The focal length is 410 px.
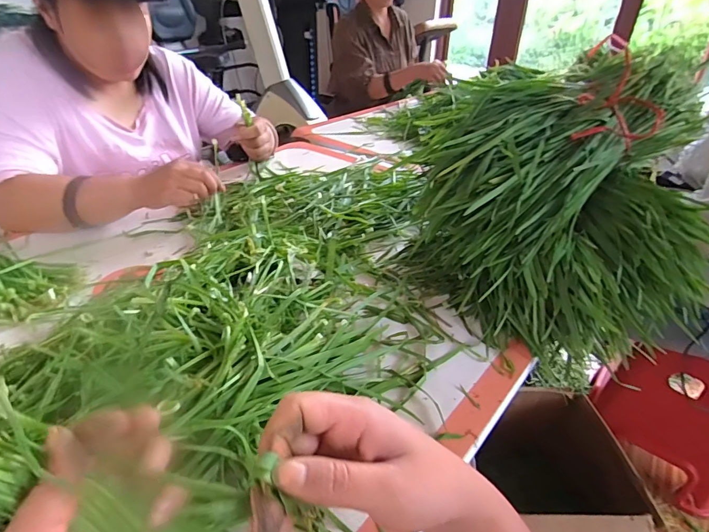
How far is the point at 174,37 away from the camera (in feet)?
7.820

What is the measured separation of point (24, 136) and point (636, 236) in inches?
38.12

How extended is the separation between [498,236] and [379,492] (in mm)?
371

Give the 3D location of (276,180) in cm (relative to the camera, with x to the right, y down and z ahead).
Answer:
(-15.6, -17.1, 85.1)

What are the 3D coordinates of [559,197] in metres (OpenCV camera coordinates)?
(0.243, -0.081, 0.482)

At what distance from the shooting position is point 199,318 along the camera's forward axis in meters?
0.441

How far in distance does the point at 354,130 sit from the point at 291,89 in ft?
3.638

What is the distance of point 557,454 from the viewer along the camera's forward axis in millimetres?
910

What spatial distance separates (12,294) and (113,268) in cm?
12.1

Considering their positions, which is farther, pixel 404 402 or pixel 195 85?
pixel 195 85

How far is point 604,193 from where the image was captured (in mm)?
514

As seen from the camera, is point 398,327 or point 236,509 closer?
point 236,509

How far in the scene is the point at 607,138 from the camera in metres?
0.485

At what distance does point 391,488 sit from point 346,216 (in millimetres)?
555

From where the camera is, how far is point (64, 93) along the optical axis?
0.804 metres

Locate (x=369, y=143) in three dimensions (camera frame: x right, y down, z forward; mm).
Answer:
(42, -318, 1097)

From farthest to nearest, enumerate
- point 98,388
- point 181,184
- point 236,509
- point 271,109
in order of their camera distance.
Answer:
point 271,109 > point 181,184 > point 98,388 > point 236,509

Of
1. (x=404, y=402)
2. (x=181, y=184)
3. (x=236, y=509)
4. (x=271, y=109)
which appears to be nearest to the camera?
(x=236, y=509)

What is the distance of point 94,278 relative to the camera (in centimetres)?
60.6

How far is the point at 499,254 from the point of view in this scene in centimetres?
50.3

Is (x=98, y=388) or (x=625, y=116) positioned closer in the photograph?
(x=98, y=388)

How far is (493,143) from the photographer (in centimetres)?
50.0

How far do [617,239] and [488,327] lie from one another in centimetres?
18.3
